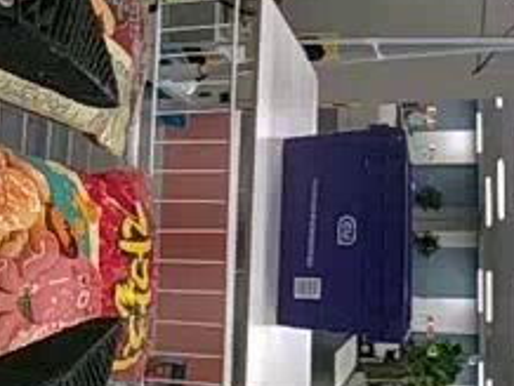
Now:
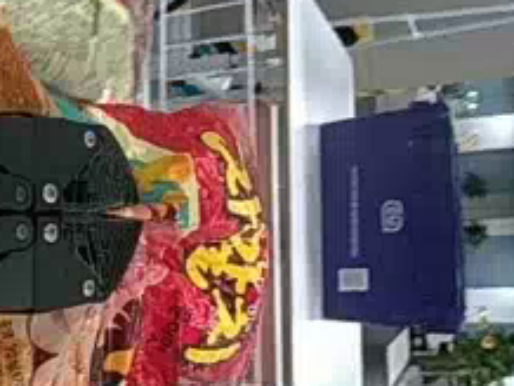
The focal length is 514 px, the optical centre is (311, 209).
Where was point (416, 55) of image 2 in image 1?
[379, 75]
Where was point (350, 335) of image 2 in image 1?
[301, 341]
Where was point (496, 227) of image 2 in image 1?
[448, 239]
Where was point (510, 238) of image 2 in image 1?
[460, 250]
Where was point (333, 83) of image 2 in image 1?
[298, 99]
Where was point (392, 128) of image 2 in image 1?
[350, 147]
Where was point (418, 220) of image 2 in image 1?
[370, 235]
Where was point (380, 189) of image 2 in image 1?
[337, 204]
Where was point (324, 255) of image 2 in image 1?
[281, 263]
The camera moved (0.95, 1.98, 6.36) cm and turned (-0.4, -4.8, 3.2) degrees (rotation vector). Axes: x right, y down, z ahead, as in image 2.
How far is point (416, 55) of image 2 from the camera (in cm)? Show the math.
In image 1: (379, 75)
Lens distortion: small
Without the rotation = (379, 75) rotated by (0.4, 4.8, -3.2) degrees = (416, 64)
Disparity in y = 64 - 55 = 9 px, too small to triangulate
Depth by eye ≈ 228.9 cm
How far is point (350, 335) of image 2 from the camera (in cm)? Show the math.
In image 1: (301, 341)
Lens distortion: small
Without the rotation = (301, 341) rotated by (0.4, 4.8, -3.2) degrees = (351, 337)
Disparity in y = 337 - 335 = 2 px, too small to triangulate
Depth by eye ≈ 145.6 cm
